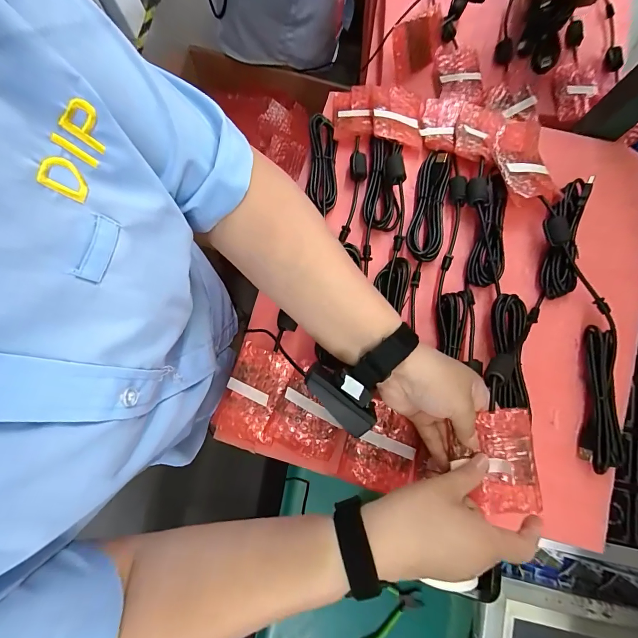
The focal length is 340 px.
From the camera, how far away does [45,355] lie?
0.564 ft

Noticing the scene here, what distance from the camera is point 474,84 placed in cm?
54.8

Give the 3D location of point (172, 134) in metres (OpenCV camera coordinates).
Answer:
(-0.097, -0.122, 0.225)

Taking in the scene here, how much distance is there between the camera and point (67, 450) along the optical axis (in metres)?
0.182

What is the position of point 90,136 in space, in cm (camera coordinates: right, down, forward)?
(-11.7, -9.3, 17.4)

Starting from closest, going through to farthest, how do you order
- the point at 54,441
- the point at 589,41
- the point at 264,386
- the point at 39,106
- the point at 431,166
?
the point at 39,106, the point at 54,441, the point at 264,386, the point at 431,166, the point at 589,41

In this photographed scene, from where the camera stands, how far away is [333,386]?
0.285 metres

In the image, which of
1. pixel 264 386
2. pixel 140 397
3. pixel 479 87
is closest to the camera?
pixel 140 397

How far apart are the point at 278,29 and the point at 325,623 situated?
1085 mm

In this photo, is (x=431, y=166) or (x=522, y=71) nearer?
(x=431, y=166)

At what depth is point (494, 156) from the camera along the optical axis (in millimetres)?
412

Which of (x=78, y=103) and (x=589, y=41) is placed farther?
(x=589, y=41)

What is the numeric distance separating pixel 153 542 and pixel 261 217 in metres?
0.303

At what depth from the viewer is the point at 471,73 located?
0.551 m

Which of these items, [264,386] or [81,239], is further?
[264,386]

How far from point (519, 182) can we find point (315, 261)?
0.929 ft

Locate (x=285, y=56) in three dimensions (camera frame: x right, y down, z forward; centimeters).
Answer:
(-7.2, -56.2, 73.0)

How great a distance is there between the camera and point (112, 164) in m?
0.187

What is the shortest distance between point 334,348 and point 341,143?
299 mm

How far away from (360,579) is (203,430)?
0.329 metres

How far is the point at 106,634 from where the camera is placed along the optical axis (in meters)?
0.236

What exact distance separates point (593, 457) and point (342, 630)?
1.559 feet

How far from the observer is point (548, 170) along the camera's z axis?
417mm
